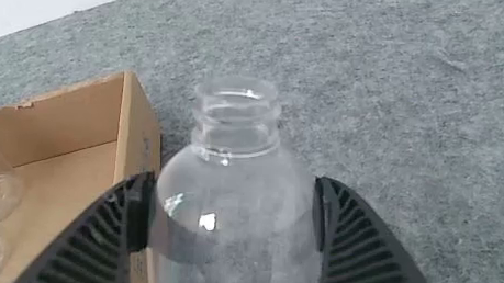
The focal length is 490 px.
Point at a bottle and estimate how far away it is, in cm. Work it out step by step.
Location: (233, 240)
Endpoints: (153, 213), (312, 213)
Size in the image = 312 − 153 = 159 px
True size ≈ 3.8 cm
Distance from the camera = focal length × true size ÷ size in the image = 490 × 3.8 ÷ 159 = 11.7 cm
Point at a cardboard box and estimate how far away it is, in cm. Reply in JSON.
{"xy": [76, 140], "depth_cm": 32.6}
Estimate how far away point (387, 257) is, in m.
0.094
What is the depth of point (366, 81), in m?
0.321
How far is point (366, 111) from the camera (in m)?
0.302
